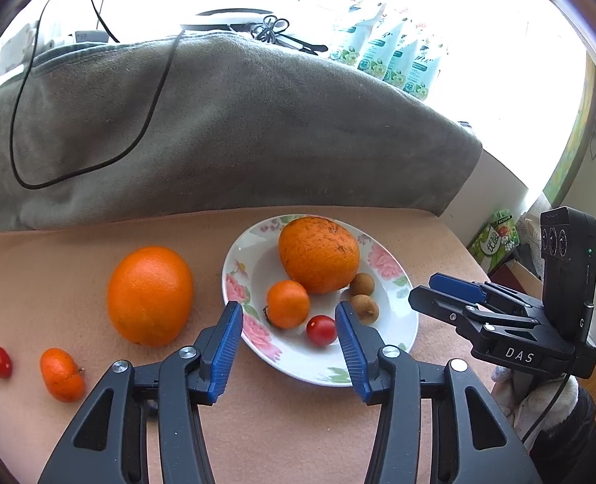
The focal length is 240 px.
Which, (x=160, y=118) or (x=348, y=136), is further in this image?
(x=348, y=136)

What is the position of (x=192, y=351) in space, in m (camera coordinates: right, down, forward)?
(-0.039, 0.041, 0.075)

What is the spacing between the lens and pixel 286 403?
142 mm

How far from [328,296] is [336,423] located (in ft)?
0.380

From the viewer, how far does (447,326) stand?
0.744 feet

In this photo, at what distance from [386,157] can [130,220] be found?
312 mm

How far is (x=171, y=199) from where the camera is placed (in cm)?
20.5

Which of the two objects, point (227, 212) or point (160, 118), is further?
point (227, 212)

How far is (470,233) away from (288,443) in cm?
74.2

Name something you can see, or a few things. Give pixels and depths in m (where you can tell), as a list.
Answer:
- bright orange mandarin [288,304]: 0.166 m
- glossy red tomato [320,330]: 0.170 m
- plate [386,337]
- blanket [235,124]: 0.177 m

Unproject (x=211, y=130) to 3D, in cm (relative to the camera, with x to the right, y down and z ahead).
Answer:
(-7.1, -9.2, 17.1)

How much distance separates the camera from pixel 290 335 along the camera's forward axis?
0.176 m

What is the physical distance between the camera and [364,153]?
0.263 meters

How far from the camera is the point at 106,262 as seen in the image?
174 mm

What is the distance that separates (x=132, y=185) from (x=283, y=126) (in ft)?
0.484

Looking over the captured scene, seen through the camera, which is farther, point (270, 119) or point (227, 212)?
point (227, 212)

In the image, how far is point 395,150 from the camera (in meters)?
0.275

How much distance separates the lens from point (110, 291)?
0.385ft
